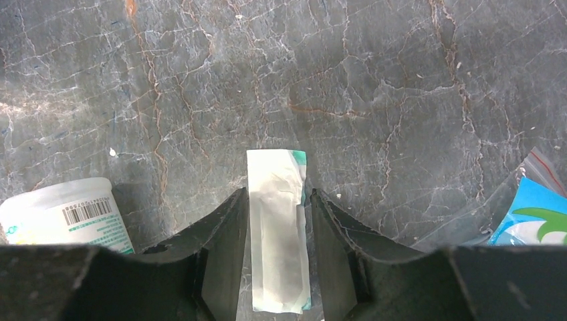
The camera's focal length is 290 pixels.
Sideways move to line up with the white bottle @ (65, 213), please. (Unit: cm) Round it. Answer in a sentence. -> Laterally, the white bottle @ (65, 213) lies away from the gripper tips by 9 cm to the left.
Sideways move to line up with the blue packet @ (532, 225), please. (Unit: cm) Round it. Answer in a sentence. -> Laterally, the blue packet @ (532, 225) lies away from the gripper tips by 11 cm to the right.
The blue packet @ (532, 225) — depth (cm)? Round it. Answer in a sentence. -> In camera coordinates, the blue packet @ (532, 225) has a depth of 13 cm.
